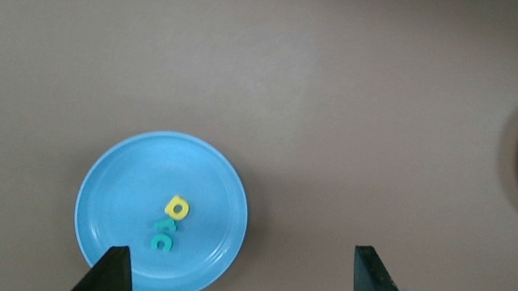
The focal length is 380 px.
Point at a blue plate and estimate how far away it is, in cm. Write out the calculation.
Position in the image: (129, 188)
Edges: (94, 165), (231, 263)
Apparent span = √((231 - 94)² + (263 - 165)²) = 168 px
Real span ≈ 19.8 cm
Depth = focal length × real span / apparent span = 380 × 19.8 / 168 = 44.8 cm
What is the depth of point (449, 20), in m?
0.509
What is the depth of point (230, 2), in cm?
47.5
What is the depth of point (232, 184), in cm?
46.1
